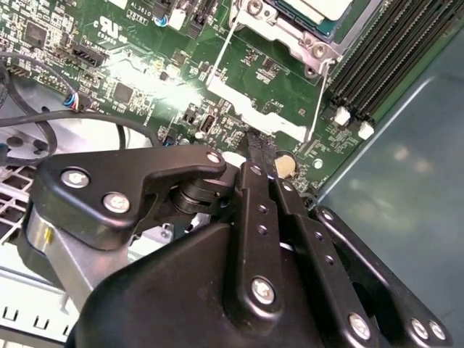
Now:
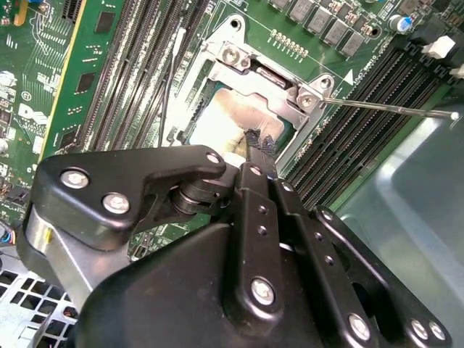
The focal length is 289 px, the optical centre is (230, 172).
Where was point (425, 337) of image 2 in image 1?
on the gripper
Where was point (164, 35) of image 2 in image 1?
out of view
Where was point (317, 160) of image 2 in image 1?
[405, 9]
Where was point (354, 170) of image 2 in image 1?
[444, 22]
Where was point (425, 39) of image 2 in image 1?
out of view
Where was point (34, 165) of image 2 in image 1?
[102, 18]
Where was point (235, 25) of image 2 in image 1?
out of view
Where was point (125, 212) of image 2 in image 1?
on the gripper
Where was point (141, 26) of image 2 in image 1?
out of view
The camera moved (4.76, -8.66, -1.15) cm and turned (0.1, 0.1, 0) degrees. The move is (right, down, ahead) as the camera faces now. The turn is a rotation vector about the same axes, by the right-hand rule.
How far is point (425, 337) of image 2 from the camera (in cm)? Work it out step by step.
Same point in image 1: it moves with the camera, so can't triangulate
Estimated depth ≈ 7.8 cm
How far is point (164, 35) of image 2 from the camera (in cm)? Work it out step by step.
Same point in image 1: out of view, so can't triangulate
Estimated depth ≈ 14.0 cm
